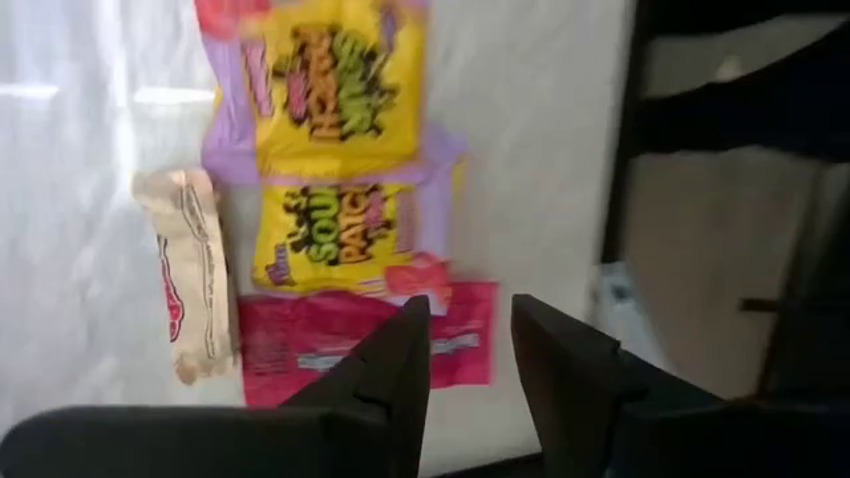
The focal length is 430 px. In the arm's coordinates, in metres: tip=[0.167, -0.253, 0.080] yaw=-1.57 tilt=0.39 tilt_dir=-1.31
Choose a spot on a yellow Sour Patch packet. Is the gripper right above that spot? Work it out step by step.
Yellow Sour Patch packet: pixel (338, 230)
Going straight down, the gripper lands at: (391, 252)
Offset right in the picture ≈ -0.020 m
Offset up in the picture ≈ 0.011 m
Picture right, in the arm's axes = (cos(yaw), sin(yaw)) = (cos(-1.57), sin(-1.57)) = (0.001, -1.000)
Picture up, in the arm's axes = (-sin(yaw), cos(yaw)) = (1.000, 0.001)
Move = offset right × picture right + offset up × picture up = -0.020 × (0.001, -1.000) + 0.011 × (1.000, 0.001) = (0.011, 0.020) m
Target = tip + move = (0.167, -0.253) + (0.011, 0.020) = (0.178, -0.233) m
Length of the move = √(0.011² + 0.020²) = 0.023 m
Lined up (within 0.02 m)? 0.023 ≥ 0.02, so no
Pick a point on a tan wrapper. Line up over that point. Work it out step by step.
Tan wrapper: pixel (175, 194)
Going straight down, the gripper lands at: (391, 252)
Offset right in the picture ≈ -0.072 m
Offset up in the picture ≈ 0.027 m
Picture right, in the arm's axes = (cos(yaw), sin(yaw)) = (cos(-1.57), sin(-1.57)) = (0.001, -1.000)
Picture up, in the arm's axes = (-sin(yaw), cos(yaw)) = (1.000, 0.001)
Move = offset right × picture right + offset up × picture up = -0.072 × (0.001, -1.000) + 0.027 × (1.000, 0.001) = (0.027, 0.072) m
Target = tip + move = (0.167, -0.253) + (0.027, 0.072) = (0.194, -0.181) m
Length of the move = √(0.027² + 0.072²) = 0.077 m
Lined up before moving (within 0.02 m)? 0.077 ≥ 0.02, so no
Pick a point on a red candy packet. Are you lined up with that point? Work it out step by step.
Red candy packet: pixel (302, 332)
Going straight down, the gripper lands at: (391, 252)
Offset right in the picture ≈ -0.036 m
Offset up in the picture ≈ -0.031 m
Picture right, in the arm's axes = (cos(yaw), sin(yaw)) = (cos(-1.57), sin(-1.57)) = (0.001, -1.000)
Picture up, in the arm's axes = (-sin(yaw), cos(yaw)) = (1.000, 0.001)
Move = offset right × picture right + offset up × picture up = -0.036 × (0.001, -1.000) + (-0.031) × (1.000, 0.001) = (-0.031, 0.036) m
Target = tip + move = (0.167, -0.253) + (-0.031, 0.036) = (0.136, -0.217) m
Length of the move = √((-0.031)² + 0.036²) = 0.048 m
Lined up (within 0.02 m)? 0.048 ≥ 0.02, so no
